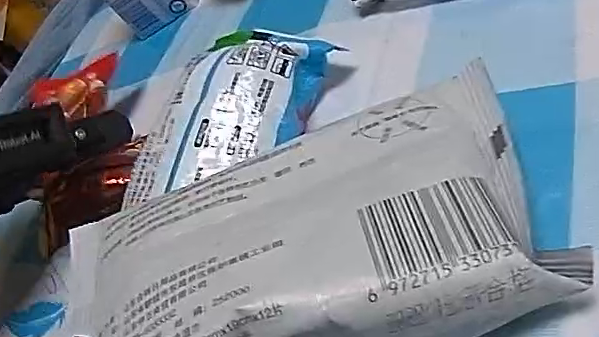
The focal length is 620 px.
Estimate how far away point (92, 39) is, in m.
0.42
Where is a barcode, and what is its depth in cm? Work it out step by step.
Pixel: (418, 229)
Edges: (367, 247), (494, 207)
Apparent size = sqrt((494 - 367)**2 + (247 - 207)**2) = 133 px
Actual size ~ 3.0 cm
Depth = focal length * actual size / apparent size = 620 * 3.0 / 133 = 14.0 cm
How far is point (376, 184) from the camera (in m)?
0.15
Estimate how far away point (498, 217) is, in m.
0.13
